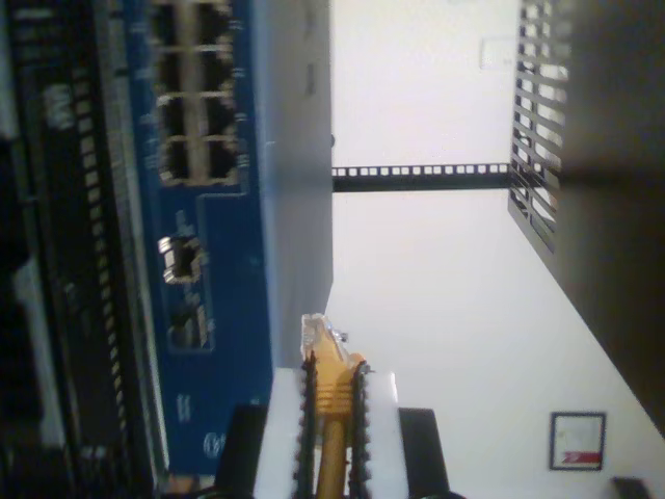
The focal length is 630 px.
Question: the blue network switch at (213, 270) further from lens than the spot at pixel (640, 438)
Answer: No

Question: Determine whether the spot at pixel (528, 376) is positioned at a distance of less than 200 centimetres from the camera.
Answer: No

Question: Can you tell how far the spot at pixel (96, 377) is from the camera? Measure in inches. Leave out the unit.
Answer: 8.9

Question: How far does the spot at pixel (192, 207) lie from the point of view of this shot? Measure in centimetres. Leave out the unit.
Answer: 21.6

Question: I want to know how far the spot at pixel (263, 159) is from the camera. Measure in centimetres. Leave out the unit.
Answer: 21.1

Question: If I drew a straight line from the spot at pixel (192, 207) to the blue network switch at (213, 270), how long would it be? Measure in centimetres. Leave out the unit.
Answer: 2.3

